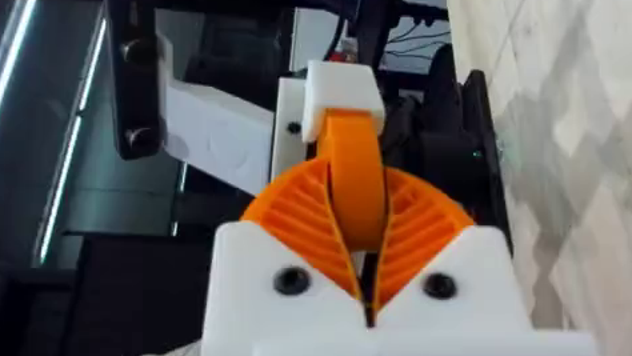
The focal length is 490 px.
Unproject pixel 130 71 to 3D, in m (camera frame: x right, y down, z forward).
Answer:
(-0.119, -0.069, 0.324)

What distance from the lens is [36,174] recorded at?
9.683 ft

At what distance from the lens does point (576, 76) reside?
30.6cm

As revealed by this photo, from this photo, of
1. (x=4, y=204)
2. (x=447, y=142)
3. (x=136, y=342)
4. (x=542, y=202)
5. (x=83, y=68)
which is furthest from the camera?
(x=83, y=68)

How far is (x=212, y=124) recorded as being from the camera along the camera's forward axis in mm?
322

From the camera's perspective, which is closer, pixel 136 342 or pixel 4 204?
pixel 136 342

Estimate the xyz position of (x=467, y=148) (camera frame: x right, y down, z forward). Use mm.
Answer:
(136, -26, 428)

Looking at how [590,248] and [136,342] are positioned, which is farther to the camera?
[136,342]

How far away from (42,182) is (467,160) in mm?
3037

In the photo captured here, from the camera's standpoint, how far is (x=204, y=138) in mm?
330

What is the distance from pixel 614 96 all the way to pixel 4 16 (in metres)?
3.509

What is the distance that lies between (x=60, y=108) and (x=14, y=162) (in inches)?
15.51

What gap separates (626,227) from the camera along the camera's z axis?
0.253 m

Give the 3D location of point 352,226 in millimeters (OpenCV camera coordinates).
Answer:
(12, 15, 153)

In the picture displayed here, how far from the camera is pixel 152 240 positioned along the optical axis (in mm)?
1816

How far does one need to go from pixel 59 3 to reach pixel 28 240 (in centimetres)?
150.4

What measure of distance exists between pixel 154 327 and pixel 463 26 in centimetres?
148.7

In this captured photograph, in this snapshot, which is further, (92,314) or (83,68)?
(83,68)

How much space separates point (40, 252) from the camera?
283.1cm

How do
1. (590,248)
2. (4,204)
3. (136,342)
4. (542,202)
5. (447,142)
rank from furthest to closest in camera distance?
(4,204)
(136,342)
(447,142)
(542,202)
(590,248)

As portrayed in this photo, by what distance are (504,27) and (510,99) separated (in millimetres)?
71

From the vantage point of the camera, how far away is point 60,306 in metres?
2.330

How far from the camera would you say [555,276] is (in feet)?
1.049
